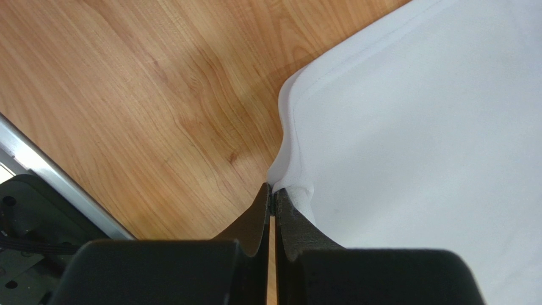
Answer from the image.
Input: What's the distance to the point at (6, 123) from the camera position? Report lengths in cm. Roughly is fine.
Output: 15 centimeters.
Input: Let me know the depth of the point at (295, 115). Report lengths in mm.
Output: 193 millimeters.
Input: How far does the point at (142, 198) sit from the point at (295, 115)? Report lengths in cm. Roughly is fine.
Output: 12 centimeters.
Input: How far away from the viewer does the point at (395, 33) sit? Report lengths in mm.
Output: 196 millimeters.
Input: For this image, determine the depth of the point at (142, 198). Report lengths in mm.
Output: 185 millimeters.
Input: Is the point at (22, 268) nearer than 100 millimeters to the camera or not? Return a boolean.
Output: False
